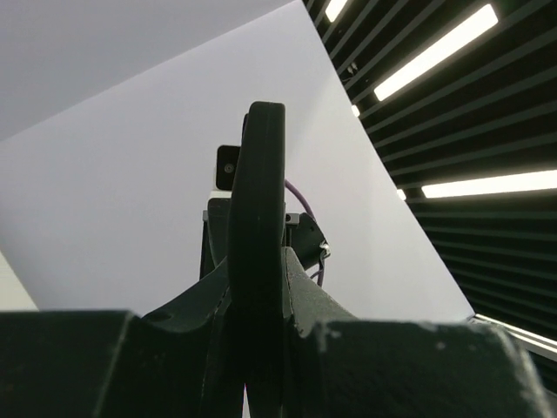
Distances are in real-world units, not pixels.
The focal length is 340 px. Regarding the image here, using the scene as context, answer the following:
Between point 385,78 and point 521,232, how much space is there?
1.467 meters

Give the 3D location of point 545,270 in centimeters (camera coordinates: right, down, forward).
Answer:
(180.2, 38.5, 226.9)

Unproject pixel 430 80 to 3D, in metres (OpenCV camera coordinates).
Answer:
(1.066, -0.918, 2.355)

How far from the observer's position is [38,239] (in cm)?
78.9

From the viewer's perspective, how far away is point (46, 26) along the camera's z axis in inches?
21.52

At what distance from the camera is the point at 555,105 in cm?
169.3

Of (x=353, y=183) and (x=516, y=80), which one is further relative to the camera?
(x=516, y=80)

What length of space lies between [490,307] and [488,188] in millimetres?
1425

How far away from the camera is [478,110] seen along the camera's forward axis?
2142mm

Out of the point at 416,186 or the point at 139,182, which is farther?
the point at 416,186

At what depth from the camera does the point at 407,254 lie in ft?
3.217

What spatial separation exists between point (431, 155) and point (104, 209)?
101.60 inches

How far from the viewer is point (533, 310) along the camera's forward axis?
2.644 metres

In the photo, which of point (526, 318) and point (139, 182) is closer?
point (139, 182)

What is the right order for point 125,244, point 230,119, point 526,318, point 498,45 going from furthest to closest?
point 526,318 > point 498,45 > point 230,119 > point 125,244

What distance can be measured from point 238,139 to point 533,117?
182.7 centimetres

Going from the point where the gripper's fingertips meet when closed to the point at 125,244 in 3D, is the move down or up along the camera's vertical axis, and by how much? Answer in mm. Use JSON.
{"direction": "down", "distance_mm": 58}

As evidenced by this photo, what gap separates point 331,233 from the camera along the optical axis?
37.03 inches

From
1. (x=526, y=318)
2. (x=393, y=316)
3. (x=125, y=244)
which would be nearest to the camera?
(x=125, y=244)

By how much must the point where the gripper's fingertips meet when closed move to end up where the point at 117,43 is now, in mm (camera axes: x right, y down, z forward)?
(-321, -364, 545)

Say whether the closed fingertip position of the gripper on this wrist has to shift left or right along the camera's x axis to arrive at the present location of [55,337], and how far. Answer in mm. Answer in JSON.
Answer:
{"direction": "left", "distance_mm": 16}

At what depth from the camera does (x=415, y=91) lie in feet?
8.285

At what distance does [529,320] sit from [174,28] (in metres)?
3.263

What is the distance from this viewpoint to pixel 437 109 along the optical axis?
95.98 inches

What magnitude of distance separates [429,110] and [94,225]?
95.58 inches

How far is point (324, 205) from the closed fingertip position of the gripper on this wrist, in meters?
0.803

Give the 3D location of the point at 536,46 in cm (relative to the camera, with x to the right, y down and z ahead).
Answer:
(124.1, -79.4, 161.7)
